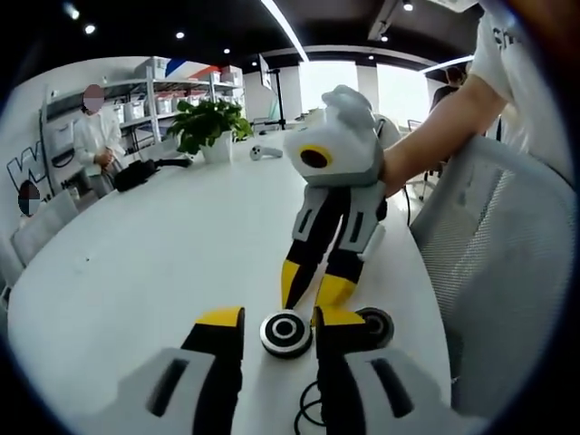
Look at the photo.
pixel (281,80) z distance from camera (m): 4.545
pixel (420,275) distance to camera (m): 0.183
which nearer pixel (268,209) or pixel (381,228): pixel (381,228)
